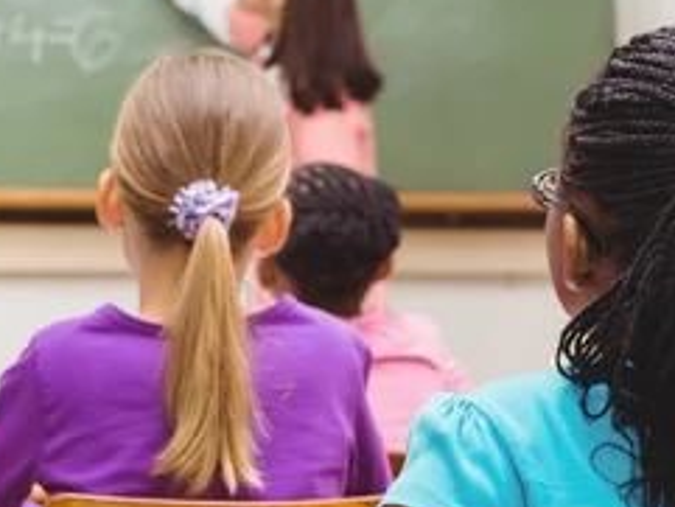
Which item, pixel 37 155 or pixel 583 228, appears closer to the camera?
pixel 583 228

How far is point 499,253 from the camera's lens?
5.00 meters

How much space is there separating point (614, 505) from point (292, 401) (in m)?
0.91

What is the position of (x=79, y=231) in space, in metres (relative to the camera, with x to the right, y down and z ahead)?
(-0.54, -0.05, 4.59)

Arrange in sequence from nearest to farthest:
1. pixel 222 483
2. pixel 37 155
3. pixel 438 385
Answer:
pixel 222 483 → pixel 438 385 → pixel 37 155

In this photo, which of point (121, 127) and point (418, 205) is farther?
point (418, 205)

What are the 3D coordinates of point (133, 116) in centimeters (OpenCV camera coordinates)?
(-21, -14, 224)

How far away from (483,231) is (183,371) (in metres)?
2.96

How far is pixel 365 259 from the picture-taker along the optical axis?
127 inches

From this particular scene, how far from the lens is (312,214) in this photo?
3.22 meters

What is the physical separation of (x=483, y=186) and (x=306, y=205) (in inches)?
71.4

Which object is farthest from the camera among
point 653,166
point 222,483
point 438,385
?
point 438,385

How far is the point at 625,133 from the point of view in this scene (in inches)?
53.7

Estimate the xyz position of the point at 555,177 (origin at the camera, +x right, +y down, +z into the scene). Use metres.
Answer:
(0.14, -0.05, 1.43)

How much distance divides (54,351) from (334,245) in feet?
3.96

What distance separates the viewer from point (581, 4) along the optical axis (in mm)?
5097

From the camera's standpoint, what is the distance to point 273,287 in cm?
331

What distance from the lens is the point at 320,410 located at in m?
2.18

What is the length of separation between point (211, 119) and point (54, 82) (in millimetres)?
2431

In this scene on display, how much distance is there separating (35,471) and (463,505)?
0.91m

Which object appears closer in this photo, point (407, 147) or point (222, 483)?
point (222, 483)

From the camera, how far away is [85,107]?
4.62 m

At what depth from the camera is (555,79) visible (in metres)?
5.07
